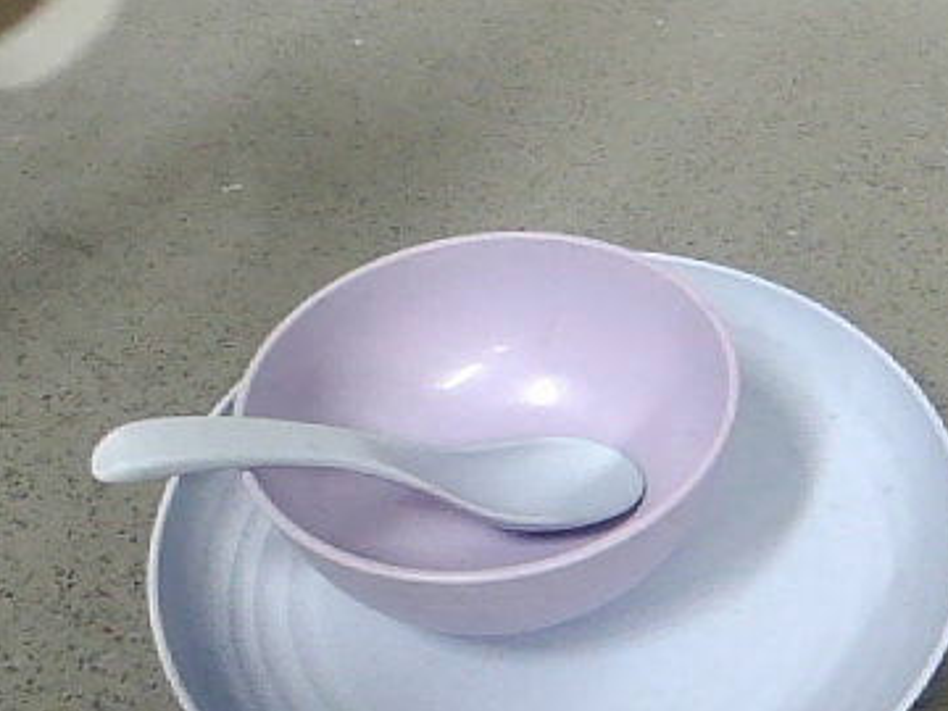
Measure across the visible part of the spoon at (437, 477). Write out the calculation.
True size ~ 14.9 cm
Endpoints: (93, 455), (645, 491)
Apparent size = sqrt((645 - 93)**2 + (491 - 455)**2) = 553 px
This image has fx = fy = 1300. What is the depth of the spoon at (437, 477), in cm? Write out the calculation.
Distance = focal length * true size / apparent size = 1300 * 14.9 / 553 = 35.0 cm
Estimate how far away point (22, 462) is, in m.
0.420
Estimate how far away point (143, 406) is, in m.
0.437
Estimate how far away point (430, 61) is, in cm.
58.6
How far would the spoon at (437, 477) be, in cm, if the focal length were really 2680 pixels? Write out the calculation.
Distance = focal length * true size / apparent size = 2680 * 14.9 / 553 = 72.2 cm
